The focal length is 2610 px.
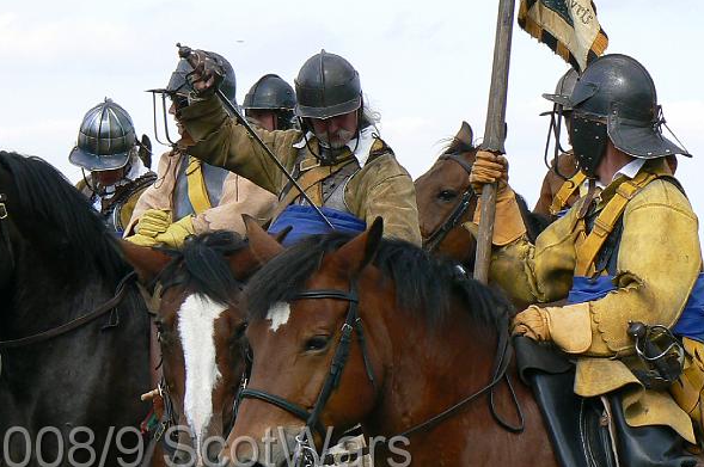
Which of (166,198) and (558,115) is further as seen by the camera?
(166,198)

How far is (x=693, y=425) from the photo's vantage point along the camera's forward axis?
36.6ft

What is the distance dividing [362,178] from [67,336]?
1.93 meters

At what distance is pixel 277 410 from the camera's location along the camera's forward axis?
953 cm

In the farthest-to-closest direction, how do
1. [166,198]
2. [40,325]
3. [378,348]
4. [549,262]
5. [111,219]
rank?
[111,219] > [166,198] > [40,325] > [549,262] > [378,348]

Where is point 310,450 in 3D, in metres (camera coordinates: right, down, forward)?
(-0.15, 0.80, 9.57)

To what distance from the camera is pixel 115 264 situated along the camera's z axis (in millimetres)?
15117

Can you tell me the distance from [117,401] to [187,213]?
3.12m

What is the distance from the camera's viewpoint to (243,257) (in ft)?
43.7

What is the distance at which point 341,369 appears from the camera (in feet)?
32.0

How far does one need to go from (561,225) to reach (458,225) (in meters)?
7.91

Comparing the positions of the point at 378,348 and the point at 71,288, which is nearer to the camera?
the point at 378,348

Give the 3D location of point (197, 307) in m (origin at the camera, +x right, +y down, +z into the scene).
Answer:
(-0.73, 0.35, 12.36)

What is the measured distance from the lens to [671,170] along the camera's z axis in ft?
37.9

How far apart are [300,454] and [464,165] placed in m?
11.5

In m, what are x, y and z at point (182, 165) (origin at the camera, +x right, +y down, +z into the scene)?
(-1.16, -0.46, 17.77)

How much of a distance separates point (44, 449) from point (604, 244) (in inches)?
166

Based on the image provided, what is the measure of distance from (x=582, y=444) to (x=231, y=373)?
2.15 meters

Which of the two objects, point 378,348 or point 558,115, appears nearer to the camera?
point 378,348

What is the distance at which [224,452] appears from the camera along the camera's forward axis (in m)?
9.56

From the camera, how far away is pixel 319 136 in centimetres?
1466

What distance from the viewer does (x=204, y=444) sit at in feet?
37.9

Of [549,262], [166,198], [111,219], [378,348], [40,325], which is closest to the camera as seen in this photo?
[378,348]
